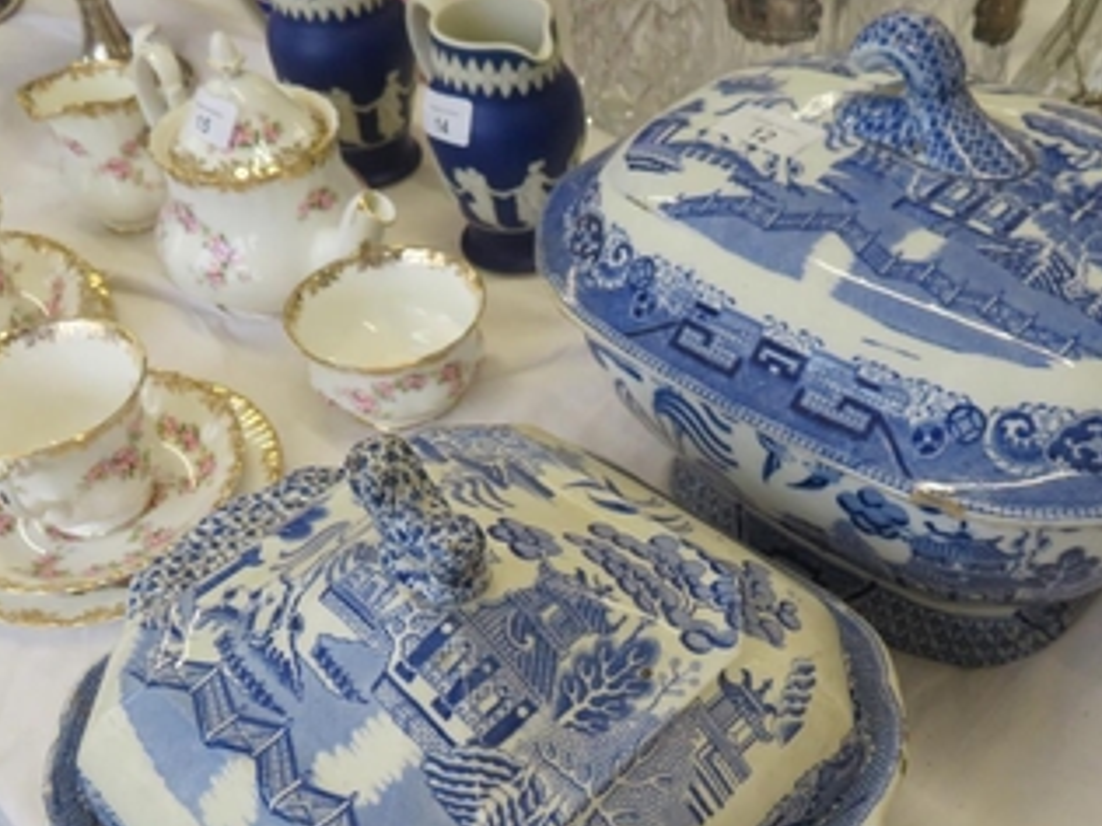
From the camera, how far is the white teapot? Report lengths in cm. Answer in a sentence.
It's 74 cm away.
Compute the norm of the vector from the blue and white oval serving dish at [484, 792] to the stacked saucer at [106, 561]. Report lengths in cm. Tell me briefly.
Around 27 cm.
